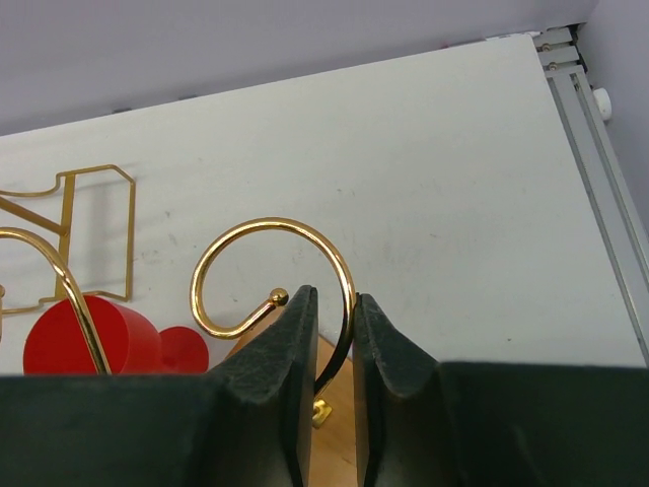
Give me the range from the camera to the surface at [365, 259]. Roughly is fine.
approximately 19 inches
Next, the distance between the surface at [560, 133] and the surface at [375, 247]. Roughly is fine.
approximately 10 inches
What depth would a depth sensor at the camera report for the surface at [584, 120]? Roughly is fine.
approximately 21 inches
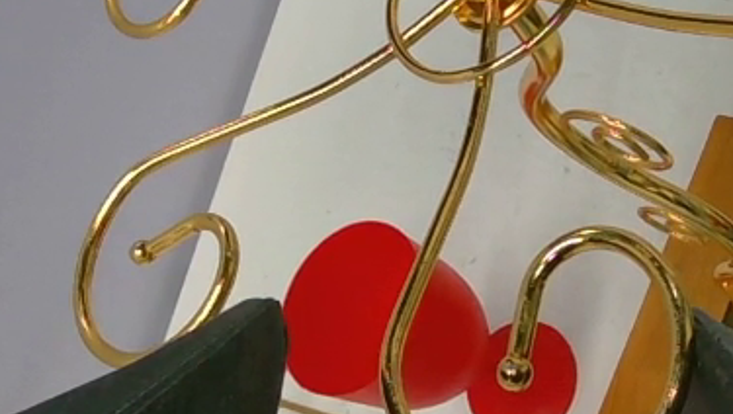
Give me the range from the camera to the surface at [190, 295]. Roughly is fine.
approximately 28 inches
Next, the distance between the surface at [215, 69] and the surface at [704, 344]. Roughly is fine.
approximately 27 inches
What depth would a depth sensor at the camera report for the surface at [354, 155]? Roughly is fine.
approximately 26 inches
